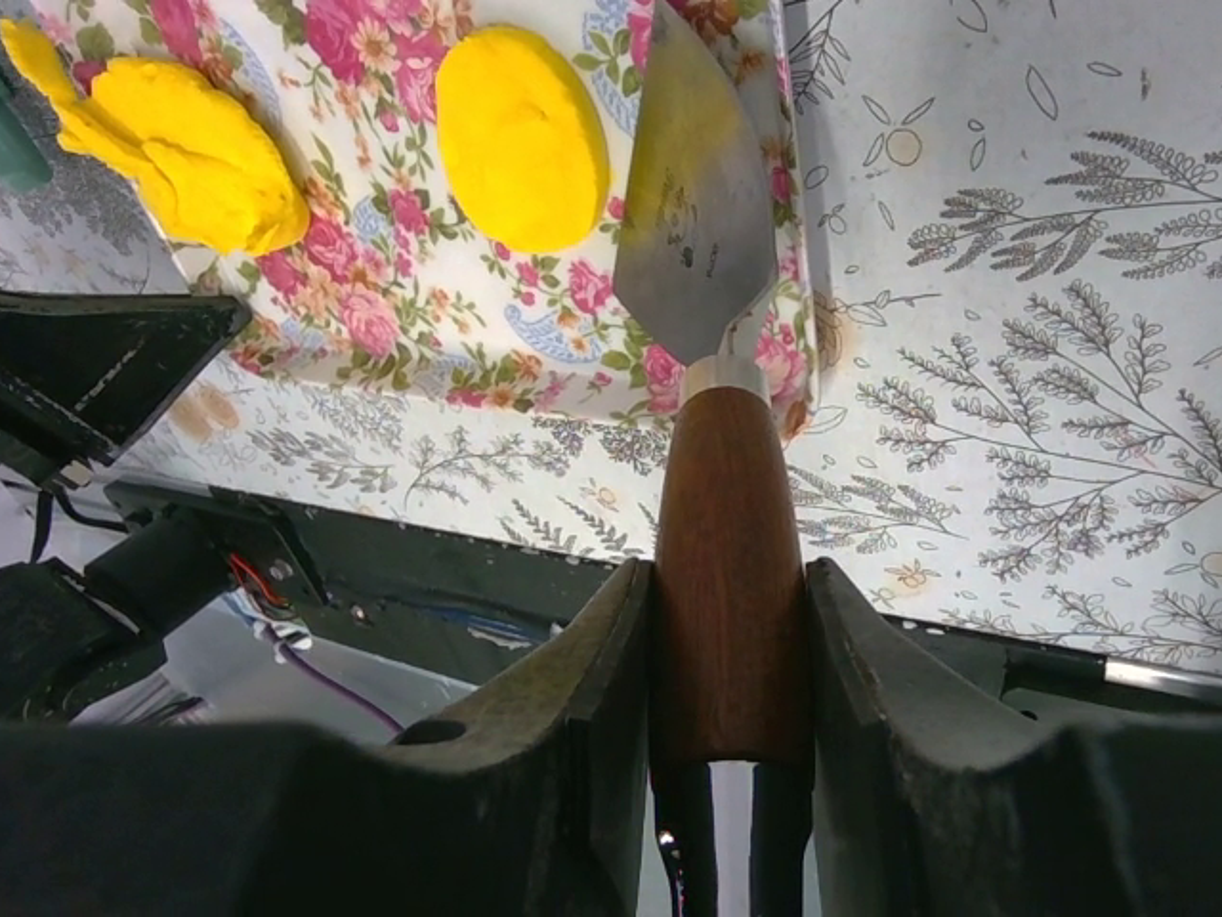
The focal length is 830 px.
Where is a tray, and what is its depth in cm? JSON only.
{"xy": [398, 304], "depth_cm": 32.6}
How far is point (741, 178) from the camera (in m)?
0.191
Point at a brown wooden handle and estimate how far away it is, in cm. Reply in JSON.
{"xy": [730, 682], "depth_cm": 11.0}
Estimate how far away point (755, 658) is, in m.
0.113
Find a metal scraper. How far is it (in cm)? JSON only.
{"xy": [695, 262], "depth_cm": 19.4}
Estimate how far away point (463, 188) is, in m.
0.263
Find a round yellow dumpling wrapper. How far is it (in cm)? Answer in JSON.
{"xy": [516, 115], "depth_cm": 24.0}
